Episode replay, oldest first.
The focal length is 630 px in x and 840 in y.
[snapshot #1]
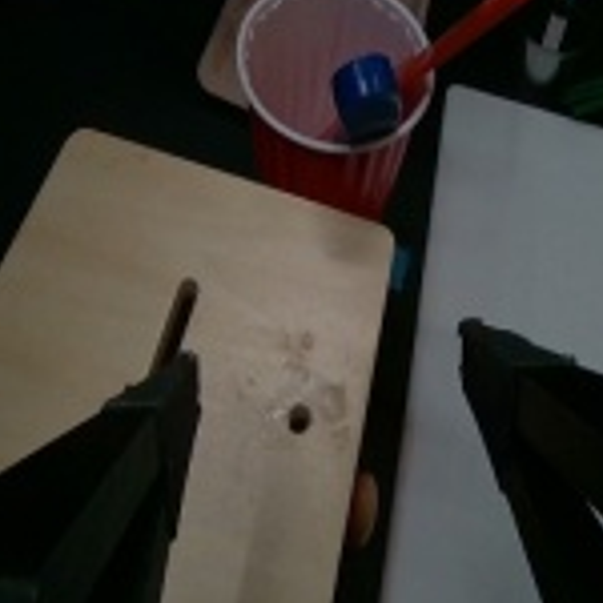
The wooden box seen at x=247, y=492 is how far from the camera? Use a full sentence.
From where the picture was taken, the wooden box seen at x=247, y=492 is about 22.2 centimetres away.
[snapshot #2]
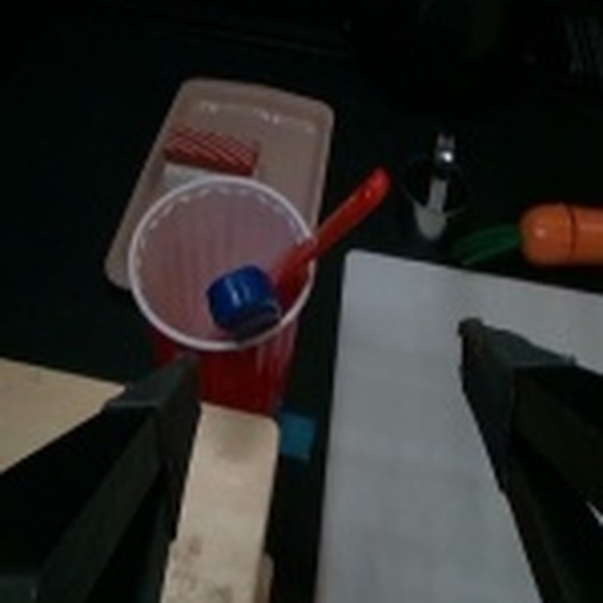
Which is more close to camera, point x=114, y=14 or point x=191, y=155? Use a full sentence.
Looking at point x=114, y=14 and point x=191, y=155, what sits nearer the lens is point x=191, y=155.
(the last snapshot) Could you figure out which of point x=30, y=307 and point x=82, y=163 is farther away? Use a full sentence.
Measured from the camera, the farther of point x=30, y=307 and point x=82, y=163 is point x=82, y=163.
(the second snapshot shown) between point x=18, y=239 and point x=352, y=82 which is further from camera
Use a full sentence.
Between point x=18, y=239 and point x=352, y=82, the one lying at greater depth is point x=352, y=82.
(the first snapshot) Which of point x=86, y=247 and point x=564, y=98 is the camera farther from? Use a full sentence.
Of point x=86, y=247 and point x=564, y=98, the camera is farther from point x=564, y=98.
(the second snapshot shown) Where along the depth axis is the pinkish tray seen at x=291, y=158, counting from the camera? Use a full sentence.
The range from the camera to the pinkish tray seen at x=291, y=158 is 51.6 centimetres.
